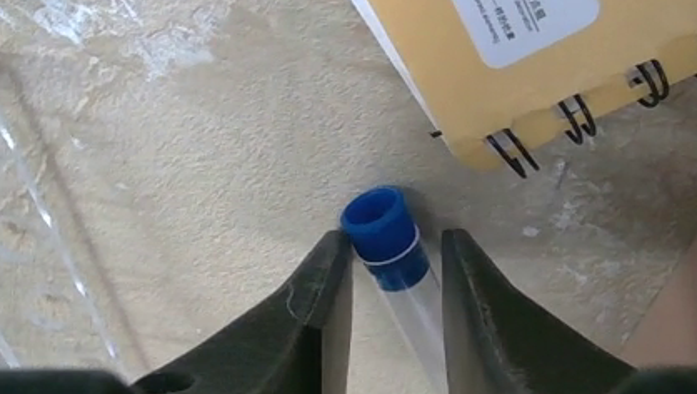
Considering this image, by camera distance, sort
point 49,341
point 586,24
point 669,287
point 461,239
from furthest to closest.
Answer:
1. point 49,341
2. point 669,287
3. point 461,239
4. point 586,24

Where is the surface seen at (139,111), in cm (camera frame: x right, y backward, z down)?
(-3.9, -13.8, -1.6)

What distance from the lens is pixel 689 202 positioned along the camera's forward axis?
143 mm

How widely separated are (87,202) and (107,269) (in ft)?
0.057

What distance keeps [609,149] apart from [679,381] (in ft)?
0.363

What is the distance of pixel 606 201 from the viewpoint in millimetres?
144

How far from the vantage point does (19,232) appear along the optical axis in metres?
0.156

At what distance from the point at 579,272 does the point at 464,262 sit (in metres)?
0.049

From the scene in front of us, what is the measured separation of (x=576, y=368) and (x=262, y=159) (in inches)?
3.23

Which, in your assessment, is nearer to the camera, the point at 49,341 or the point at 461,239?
the point at 461,239

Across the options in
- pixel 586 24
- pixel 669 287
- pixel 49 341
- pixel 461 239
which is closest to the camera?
pixel 586 24

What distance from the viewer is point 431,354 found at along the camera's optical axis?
17.0 centimetres

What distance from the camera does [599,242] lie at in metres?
0.149

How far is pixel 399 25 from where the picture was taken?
11.2 centimetres

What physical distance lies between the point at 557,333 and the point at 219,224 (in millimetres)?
82

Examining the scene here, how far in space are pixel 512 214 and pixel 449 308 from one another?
33 millimetres

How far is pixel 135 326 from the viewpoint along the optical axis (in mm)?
170

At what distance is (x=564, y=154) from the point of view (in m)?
0.138

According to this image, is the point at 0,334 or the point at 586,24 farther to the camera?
the point at 0,334

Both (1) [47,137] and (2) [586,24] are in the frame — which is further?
(1) [47,137]

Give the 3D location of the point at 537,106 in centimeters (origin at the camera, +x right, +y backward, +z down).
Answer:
(3.1, -11.7, -1.5)

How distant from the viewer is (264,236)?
0.503 feet

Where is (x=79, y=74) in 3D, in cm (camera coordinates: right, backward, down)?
(-4.9, -13.5, -2.2)
